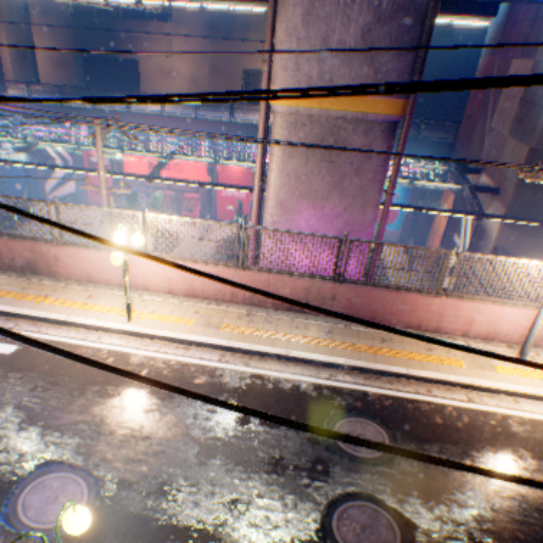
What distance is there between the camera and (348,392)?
32.3 ft

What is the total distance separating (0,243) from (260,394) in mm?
8661

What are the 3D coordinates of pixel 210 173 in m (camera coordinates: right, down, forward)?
(-4.33, -6.52, 33.03)

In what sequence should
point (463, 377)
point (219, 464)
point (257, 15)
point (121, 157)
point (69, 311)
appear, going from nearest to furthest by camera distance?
point (219, 464) < point (463, 377) < point (69, 311) < point (121, 157) < point (257, 15)

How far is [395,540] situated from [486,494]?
2.07 meters

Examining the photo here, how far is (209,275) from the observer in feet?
9.47

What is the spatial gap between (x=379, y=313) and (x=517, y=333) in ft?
11.1

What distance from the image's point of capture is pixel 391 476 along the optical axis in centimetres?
784

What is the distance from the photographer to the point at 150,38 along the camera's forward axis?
51414 millimetres

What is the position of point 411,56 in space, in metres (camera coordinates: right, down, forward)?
(3.05, -4.62, 11.32)

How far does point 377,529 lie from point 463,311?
21.4 ft

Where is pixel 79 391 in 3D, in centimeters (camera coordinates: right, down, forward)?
(-396, 250, 896)

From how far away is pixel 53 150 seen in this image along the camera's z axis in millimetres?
35447

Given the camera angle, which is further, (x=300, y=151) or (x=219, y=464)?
(x=300, y=151)

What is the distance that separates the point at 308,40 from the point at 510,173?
566 inches

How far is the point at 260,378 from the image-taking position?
32.8 feet

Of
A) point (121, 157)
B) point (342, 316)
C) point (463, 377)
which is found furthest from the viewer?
point (121, 157)

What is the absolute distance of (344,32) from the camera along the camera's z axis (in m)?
11.2

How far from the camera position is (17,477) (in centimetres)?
689

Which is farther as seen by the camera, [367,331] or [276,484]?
[367,331]

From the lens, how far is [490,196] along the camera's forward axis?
23830mm

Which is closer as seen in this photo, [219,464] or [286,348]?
[219,464]

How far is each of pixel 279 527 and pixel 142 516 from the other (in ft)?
6.99
